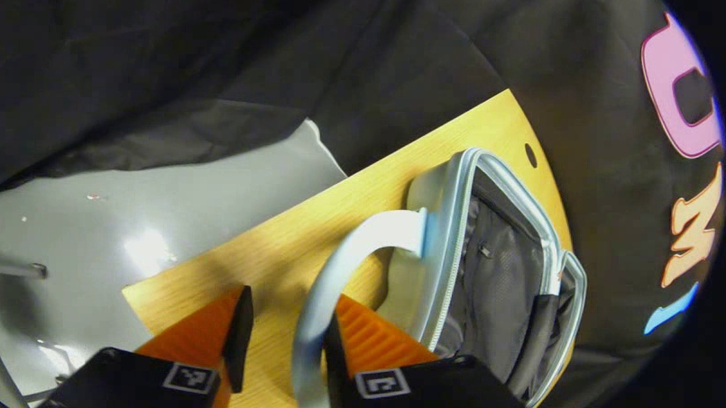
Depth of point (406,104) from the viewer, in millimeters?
776 mm
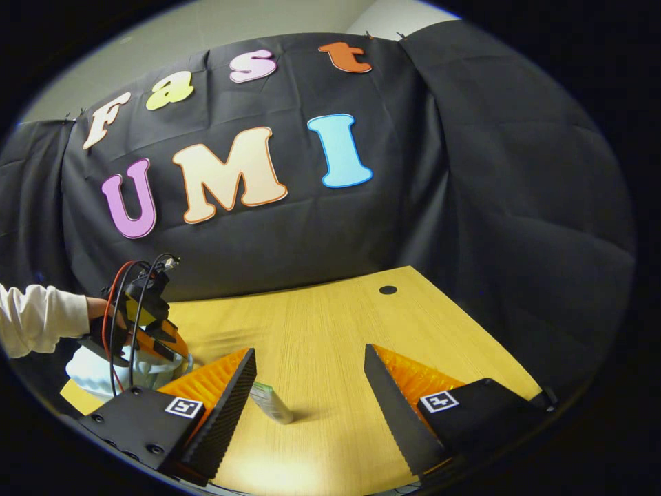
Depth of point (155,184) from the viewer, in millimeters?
582 mm
